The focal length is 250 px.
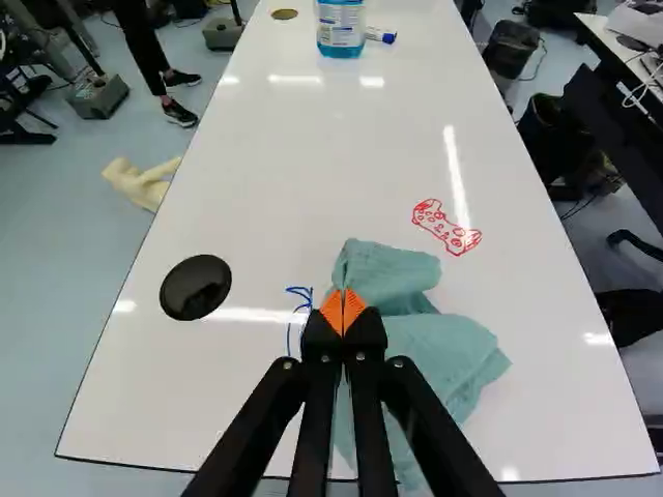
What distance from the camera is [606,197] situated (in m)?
1.361

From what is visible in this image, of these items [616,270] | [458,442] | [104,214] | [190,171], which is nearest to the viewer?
[458,442]

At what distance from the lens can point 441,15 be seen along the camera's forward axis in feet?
2.271

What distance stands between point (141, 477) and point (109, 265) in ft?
4.320

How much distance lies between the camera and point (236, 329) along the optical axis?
289mm

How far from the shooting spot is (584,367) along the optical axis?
26.6 cm

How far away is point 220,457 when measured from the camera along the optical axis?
3.34 inches

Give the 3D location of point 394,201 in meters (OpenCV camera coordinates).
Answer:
(0.081, -0.088, 0.376)

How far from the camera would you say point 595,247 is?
121.3 centimetres

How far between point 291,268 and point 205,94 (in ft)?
7.025

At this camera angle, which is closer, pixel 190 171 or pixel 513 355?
pixel 513 355

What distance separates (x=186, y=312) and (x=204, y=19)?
11.804ft

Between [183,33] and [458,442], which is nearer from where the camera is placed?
[458,442]

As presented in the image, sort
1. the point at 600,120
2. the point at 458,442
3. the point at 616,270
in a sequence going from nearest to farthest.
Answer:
the point at 458,442 → the point at 600,120 → the point at 616,270

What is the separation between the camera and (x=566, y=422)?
0.790 feet

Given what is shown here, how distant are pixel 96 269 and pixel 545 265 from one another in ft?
5.409

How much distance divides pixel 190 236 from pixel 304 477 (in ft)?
1.160

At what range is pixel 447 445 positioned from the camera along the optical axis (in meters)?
0.087

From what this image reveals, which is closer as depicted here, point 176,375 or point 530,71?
point 176,375

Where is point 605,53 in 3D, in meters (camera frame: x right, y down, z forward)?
(0.711, -0.555, 0.614)

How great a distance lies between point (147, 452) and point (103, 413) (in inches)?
2.65

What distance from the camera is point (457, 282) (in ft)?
1.030

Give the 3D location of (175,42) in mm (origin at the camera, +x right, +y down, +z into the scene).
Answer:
(-1555, -2040, 2245)
